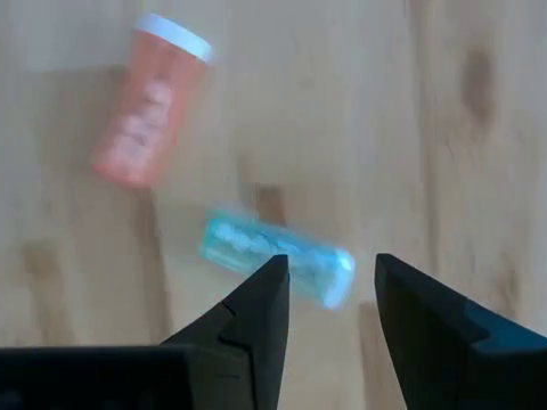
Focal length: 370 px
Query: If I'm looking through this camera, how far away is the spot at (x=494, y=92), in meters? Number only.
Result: 0.166
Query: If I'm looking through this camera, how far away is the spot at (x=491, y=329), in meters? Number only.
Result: 0.060
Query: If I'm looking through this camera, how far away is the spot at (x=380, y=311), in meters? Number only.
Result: 0.099
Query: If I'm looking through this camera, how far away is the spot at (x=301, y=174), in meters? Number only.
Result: 0.166
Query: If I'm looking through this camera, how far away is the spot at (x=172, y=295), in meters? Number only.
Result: 0.171
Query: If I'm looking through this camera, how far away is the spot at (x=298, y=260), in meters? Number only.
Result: 0.170
